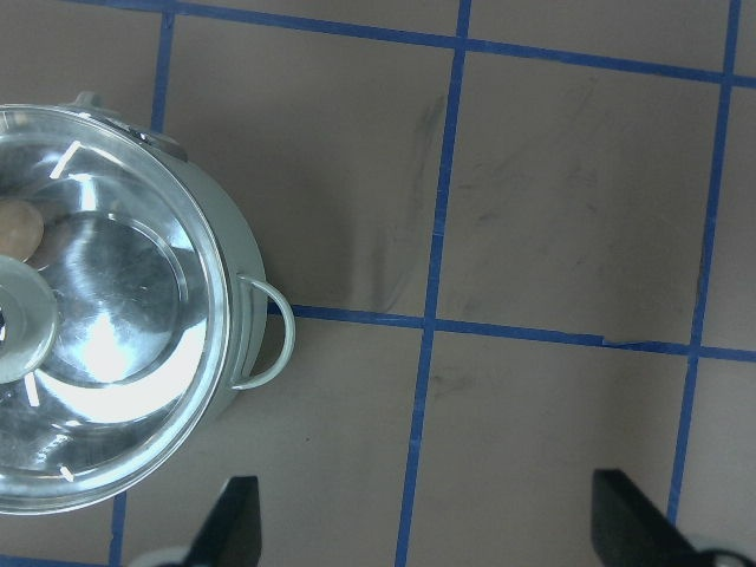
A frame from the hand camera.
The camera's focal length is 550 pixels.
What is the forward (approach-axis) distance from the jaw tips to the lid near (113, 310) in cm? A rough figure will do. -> 25 cm in the pointing direction.
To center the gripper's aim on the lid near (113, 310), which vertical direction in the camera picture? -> I'd say up.
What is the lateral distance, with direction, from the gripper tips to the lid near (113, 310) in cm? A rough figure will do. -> About 21 cm to the left.
